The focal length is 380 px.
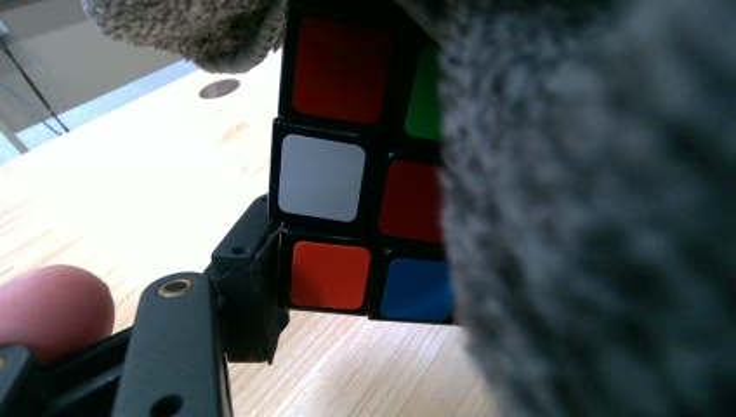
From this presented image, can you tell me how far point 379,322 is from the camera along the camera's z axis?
0.193 meters

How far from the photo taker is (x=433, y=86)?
0.086m

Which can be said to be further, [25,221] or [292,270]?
[25,221]

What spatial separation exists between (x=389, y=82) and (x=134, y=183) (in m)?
0.311

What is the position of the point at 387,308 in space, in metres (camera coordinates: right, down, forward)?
(0.006, 0.028, 0.107)

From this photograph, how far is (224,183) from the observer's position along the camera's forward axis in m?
0.302

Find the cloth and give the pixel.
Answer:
(591, 218)

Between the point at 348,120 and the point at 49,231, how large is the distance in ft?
1.031

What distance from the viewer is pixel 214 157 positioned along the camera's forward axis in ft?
1.088

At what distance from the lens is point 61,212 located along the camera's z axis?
0.303 m

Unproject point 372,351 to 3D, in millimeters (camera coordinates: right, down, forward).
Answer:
(2, 70, 183)

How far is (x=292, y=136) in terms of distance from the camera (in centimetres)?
9.1

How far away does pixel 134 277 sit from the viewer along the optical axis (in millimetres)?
240

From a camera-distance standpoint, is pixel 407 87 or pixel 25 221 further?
pixel 25 221

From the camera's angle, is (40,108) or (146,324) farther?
(40,108)

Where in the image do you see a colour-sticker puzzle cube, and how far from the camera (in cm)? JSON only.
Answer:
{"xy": [348, 174], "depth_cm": 9.4}

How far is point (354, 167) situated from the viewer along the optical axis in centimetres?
9.3

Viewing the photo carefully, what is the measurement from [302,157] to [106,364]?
62mm
